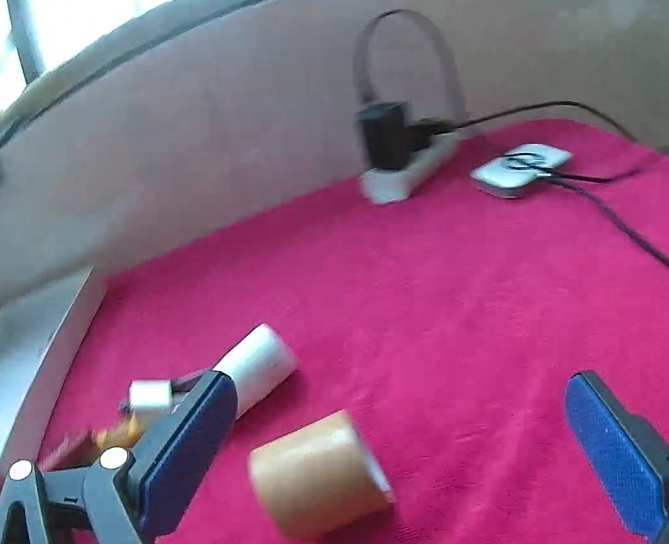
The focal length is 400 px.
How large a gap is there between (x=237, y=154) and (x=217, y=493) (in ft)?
1.212

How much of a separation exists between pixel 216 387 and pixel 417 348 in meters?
0.157

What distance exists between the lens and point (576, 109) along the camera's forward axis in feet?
1.550

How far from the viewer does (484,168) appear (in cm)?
35.9

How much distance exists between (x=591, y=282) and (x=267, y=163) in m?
0.376

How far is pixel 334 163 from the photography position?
1.560 ft

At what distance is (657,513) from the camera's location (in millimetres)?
46

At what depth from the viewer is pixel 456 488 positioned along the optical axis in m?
0.158

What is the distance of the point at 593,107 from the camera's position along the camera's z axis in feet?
1.565

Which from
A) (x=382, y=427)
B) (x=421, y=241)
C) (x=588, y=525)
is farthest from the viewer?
(x=421, y=241)

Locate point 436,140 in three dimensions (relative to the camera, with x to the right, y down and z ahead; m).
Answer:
(0.114, -0.152, 0.424)

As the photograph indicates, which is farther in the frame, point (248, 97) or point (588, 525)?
point (248, 97)

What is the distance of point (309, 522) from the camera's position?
0.137 m

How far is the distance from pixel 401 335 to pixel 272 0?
1.253 feet

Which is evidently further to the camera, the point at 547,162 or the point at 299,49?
the point at 299,49

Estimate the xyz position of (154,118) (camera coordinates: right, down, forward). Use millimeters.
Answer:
(-221, -176, 410)

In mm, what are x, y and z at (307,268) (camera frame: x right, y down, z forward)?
(-24, -3, 352)

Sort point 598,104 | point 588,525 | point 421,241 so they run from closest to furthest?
point 588,525
point 421,241
point 598,104

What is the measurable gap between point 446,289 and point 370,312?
0.185 ft

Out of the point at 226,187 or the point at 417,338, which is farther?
the point at 226,187

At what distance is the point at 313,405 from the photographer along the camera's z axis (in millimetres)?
230

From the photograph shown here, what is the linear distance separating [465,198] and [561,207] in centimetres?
9.5

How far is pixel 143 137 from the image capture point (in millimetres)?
418
